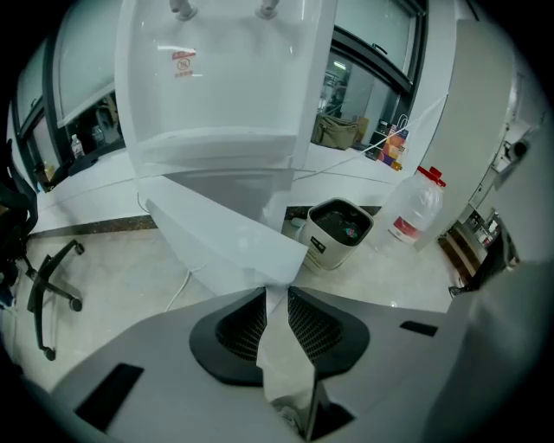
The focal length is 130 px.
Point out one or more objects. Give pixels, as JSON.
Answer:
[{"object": "water dispenser", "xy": [216, 78]}]

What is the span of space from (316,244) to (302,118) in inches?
13.98

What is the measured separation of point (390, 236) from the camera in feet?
1.768

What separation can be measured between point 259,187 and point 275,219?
0.372 ft

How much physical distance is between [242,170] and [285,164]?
8.6 centimetres

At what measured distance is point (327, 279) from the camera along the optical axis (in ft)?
1.610

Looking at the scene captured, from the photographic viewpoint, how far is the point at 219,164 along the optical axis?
0.180 m

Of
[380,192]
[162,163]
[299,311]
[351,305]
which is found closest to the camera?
[351,305]

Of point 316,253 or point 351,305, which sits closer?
point 351,305

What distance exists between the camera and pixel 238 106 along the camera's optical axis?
152 mm

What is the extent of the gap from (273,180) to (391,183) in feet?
3.034

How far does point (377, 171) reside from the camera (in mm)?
619

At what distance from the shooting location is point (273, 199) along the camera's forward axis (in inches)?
12.73

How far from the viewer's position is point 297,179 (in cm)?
56.2

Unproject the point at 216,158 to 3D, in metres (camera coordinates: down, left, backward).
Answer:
(-0.094, 0.087, -0.170)

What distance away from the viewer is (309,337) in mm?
77

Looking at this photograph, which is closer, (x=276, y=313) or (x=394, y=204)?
(x=276, y=313)

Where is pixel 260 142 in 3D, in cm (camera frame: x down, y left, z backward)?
(-11.4, 2.2, -16.6)
